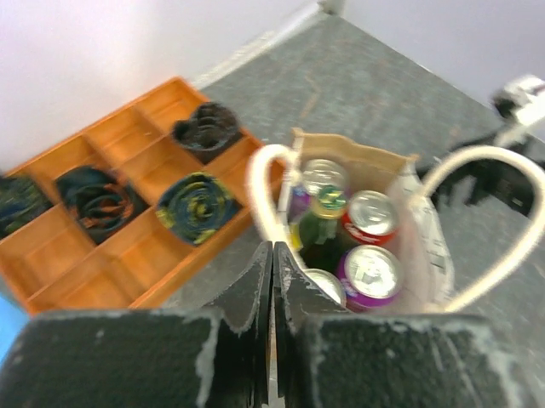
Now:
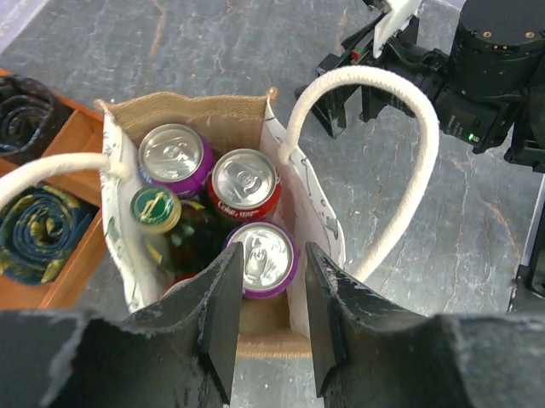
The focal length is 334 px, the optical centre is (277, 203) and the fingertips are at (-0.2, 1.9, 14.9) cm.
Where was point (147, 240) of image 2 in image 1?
[298, 231]
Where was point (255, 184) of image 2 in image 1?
[379, 219]
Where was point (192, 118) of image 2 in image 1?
[345, 160]
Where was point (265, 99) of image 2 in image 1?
[407, 159]
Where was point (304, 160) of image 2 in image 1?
[427, 208]
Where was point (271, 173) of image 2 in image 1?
[392, 215]
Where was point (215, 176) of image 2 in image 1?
[350, 204]
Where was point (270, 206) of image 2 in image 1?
[388, 239]
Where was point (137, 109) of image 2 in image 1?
[317, 141]
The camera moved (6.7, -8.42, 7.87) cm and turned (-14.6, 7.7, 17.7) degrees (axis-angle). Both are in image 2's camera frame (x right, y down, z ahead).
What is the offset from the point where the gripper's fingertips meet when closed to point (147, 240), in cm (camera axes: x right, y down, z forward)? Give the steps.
Same point in image 1: (298, 231)
Lens distortion: small
Without the rotation = (298, 231) rotated by (14.6, -7.7, -17.7) degrees = (248, 146)
Parallax in x = 248 - 147 = 101 px
Pixels from centre = 248 - 277 = -29 px
Depth = (focal length * move right - pixels from centre * move ahead) / parallax = (334 * 6.7 - (-29) * 7.87) / 101 = (2237.8 - (-228.23)) / 101 = 2466.03 / 101 = 24.4 cm
Right of the camera = (x - centre x) * depth / focal length = (147 - 277) * 24.4 / 334 = -9.5 cm
Down from the camera = (y - centre y) * depth / focal length = (240 - 203) * 24.4 / 334 = 2.7 cm
From the fingertips = (right, down, depth) - fingertips = (-9.5, 2.7, 24.4) - (-0.2, 1.9, 14.9) = (-9.3, 0.8, 9.5) cm
Between the fingers? no
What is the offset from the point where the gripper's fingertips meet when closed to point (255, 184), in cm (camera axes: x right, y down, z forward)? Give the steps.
Same point in image 1: (379, 219)
Lens distortion: small
Without the rotation = (379, 219) rotated by (14.6, -7.7, -17.7) degrees = (321, 110)
Parallax in y = 110 - 184 = -74 px
Pixels from centre = 110 - 203 = -93 px
Depth = (focal length * move down - pixels from centre * move ahead) / parallax = (334 * (-8.42) - (-93) * 7.87) / (-74) = (-2812.28 - (-731.91)) / (-74) = -2080.37 / (-74) = 28.1 cm
Right of the camera = (x - centre x) * depth / focal length = (255 - 277) * 28.1 / 334 = -1.9 cm
Down from the camera = (y - centre y) * depth / focal length = (184 - 203) * 28.1 / 334 = -1.6 cm
From the fingertips = (right, down, depth) - fingertips = (-1.9, -1.6, 28.1) - (-0.2, 1.9, 14.9) = (-1.7, -3.5, 13.2) cm
Between the fingers? no
